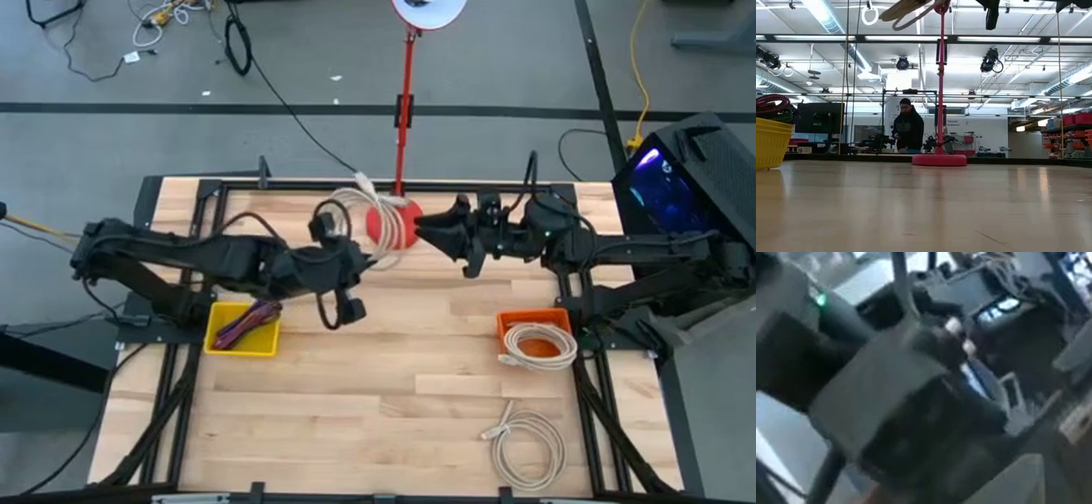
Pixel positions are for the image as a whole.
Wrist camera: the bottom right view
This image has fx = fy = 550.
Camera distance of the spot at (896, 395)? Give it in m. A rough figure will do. 0.22m
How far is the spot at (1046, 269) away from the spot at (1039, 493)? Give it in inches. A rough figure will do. 39in
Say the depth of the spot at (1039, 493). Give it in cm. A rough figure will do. 9cm
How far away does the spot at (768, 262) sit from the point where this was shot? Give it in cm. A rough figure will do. 29cm
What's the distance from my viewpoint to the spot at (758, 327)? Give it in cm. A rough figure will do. 25cm
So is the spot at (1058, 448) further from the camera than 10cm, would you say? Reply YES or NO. YES
